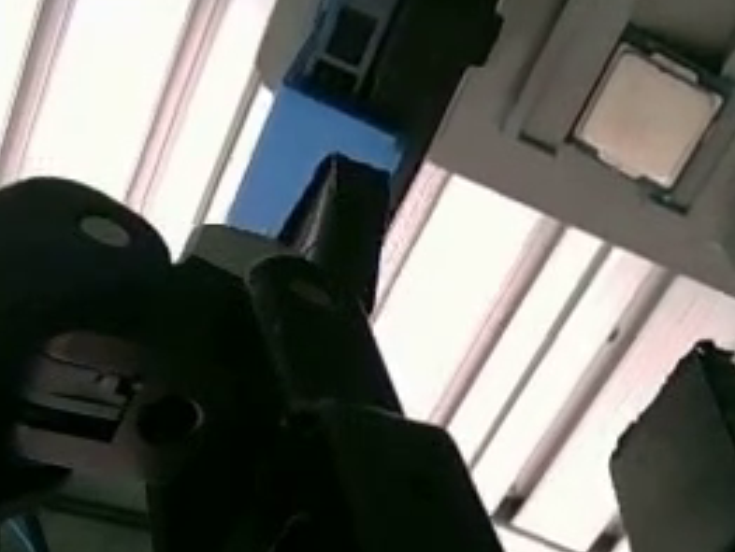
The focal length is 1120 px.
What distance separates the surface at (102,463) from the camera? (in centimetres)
9.9 cm.

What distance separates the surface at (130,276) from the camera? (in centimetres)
10.2 cm.

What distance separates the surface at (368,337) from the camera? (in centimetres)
11.2 cm.

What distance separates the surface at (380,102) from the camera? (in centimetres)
17.4 cm.

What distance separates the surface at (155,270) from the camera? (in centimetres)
10.5 cm.

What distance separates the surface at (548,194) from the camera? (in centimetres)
33.6 cm.

